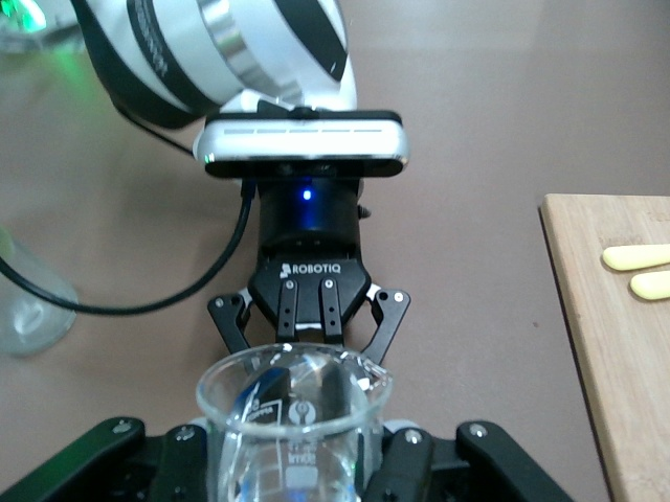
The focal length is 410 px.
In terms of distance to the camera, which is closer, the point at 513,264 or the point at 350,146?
the point at 350,146

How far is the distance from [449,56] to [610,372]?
1.447 feet

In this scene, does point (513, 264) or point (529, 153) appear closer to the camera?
point (513, 264)

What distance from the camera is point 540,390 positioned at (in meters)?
0.298

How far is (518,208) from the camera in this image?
39.5 cm

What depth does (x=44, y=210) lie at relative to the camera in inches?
16.71

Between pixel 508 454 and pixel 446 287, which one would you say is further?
pixel 446 287

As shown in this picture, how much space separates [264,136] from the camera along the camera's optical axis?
20.3 centimetres

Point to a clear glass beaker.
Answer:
(294,417)

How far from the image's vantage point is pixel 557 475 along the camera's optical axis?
267 millimetres

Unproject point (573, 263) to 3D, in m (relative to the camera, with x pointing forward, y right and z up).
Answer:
(0.338, 0.198, -0.009)

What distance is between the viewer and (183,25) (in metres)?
0.229

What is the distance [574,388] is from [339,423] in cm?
26.4

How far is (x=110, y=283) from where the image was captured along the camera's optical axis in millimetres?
369

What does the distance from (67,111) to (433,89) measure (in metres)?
0.472

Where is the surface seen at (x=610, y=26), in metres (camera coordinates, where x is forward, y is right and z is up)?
(0.571, 0.388, 0.322)

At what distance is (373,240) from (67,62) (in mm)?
545

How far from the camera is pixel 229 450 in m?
0.101
